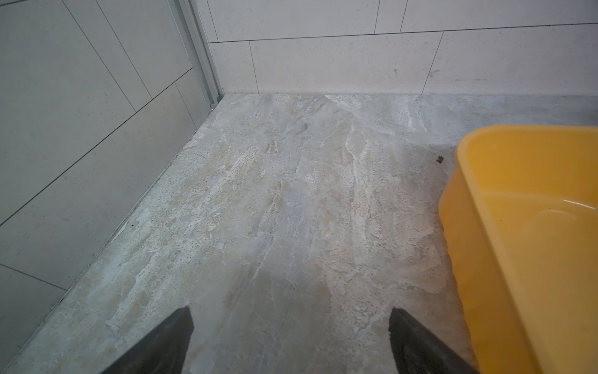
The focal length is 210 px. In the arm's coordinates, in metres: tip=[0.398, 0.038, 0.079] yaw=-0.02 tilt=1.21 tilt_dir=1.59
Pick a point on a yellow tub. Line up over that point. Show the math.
Yellow tub: pixel (518, 227)
Going straight down, the gripper lands at: (296, 350)
Error right in the image ≈ 0.191 m
Error up in the image ≈ 0.077 m
Image right, in the arm's axes = (cos(yaw), sin(yaw)) = (cos(-0.02), sin(-0.02)) = (1.000, -0.020)
Image up, in the arm's axes = (-sin(yaw), cos(yaw)) = (0.020, 1.000)
Move = error right * image right + error up * image up = 0.191 * (1.000, -0.020) + 0.077 * (0.020, 1.000) = (0.193, 0.073) m
Goal = tip + move = (0.398, 0.038) + (0.193, 0.073) = (0.591, 0.111) m
Length of the move = sqrt(0.193^2 + 0.073^2) = 0.206 m
Lined up already (within 0.02 m)? 0.206 >= 0.02, so no
